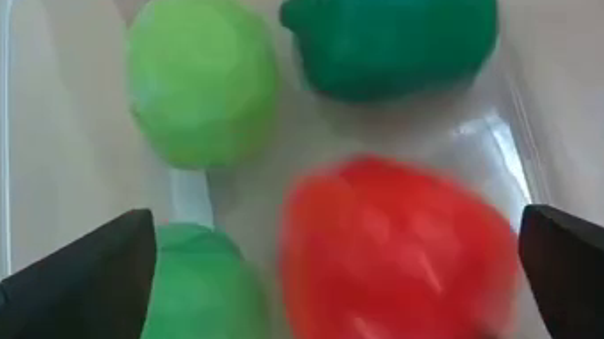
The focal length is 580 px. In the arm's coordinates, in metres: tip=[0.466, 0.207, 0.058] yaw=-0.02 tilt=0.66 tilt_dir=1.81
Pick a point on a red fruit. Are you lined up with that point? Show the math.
Red fruit: at (389, 277)
Spot straight below the gripper: (350, 238)
Error right in the picture ≈ 0.008 m
Error up in the picture ≈ -0.009 m
Picture right, in the arm's axes = (cos(yaw), sin(yaw)) = (cos(-0.02), sin(-0.02)) = (1.000, -0.020)
Picture up, in the arm's axes = (-sin(yaw), cos(yaw)) = (0.020, 1.000)
Move = error right × picture right + error up × picture up = 0.008 × (1.000, -0.020) + (-0.009) × (0.020, 1.000) = (0.008, -0.009) m
Target = tip + move = (0.466, 0.207) + (0.008, -0.009) = (0.474, 0.198) m
Distance to move = √(0.008² + (-0.009)²) = 0.012 m
Lined up (within 0.02 m)? 0.012 < 0.02, so yes
